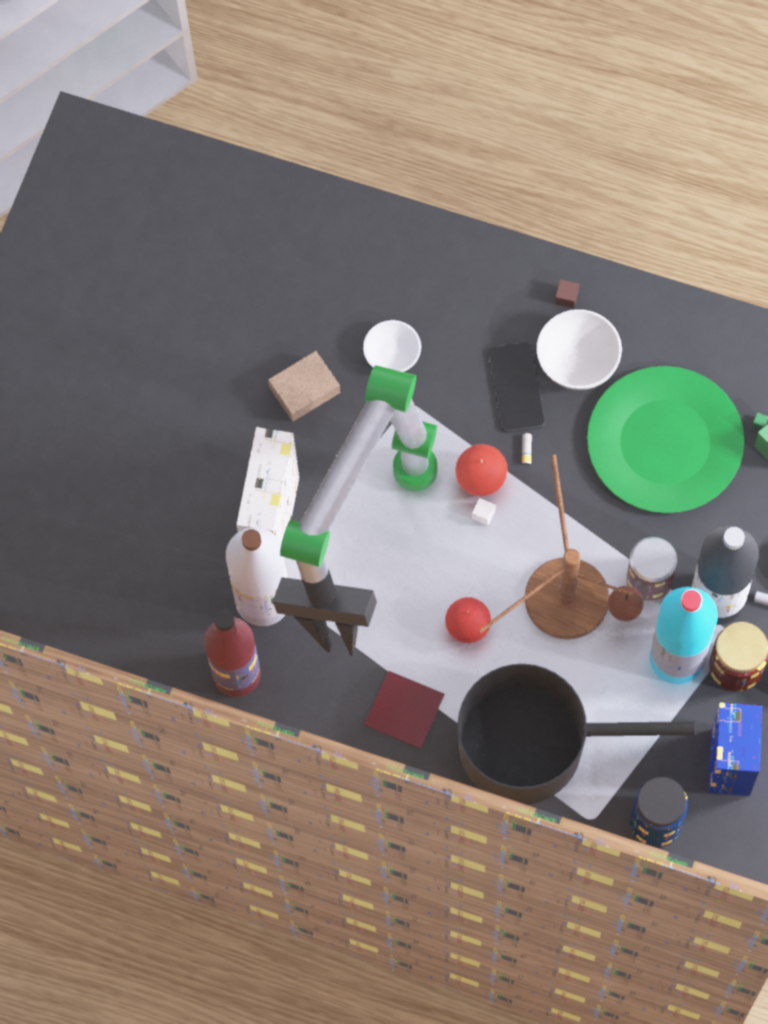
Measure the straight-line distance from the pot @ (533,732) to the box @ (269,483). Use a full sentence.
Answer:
Between the pot @ (533,732) and the box @ (269,483), the distance is 1.9 feet.
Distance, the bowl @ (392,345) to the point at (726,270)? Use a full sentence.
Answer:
The point at (726,270) lies at a distance from the bowl @ (392,345) of about 4.0 feet.
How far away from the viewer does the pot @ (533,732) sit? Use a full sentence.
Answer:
The pot @ (533,732) is at a depth of 16.0 feet.
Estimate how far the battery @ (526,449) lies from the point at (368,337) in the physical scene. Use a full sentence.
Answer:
The distance of the point at (368,337) from the battery @ (526,449) is about 1.1 feet.
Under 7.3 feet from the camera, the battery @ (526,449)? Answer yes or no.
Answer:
No
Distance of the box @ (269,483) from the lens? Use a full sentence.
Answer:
The depth of the box @ (269,483) is 15.8 feet.
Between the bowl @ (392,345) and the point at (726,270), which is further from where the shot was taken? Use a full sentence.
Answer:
Of the point at (726,270) and the bowl @ (392,345), the camera is farther from the point at (726,270).
